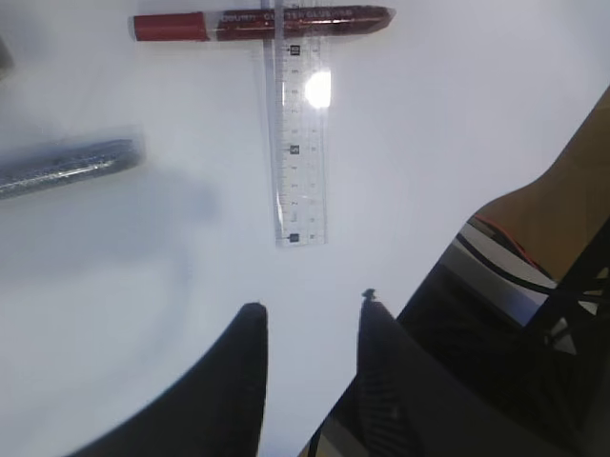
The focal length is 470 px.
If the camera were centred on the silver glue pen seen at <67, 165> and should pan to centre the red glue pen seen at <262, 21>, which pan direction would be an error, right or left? Left.
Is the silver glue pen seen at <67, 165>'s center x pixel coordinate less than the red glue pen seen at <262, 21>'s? Yes.
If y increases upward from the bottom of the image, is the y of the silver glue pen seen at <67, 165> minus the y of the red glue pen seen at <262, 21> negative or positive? Negative.
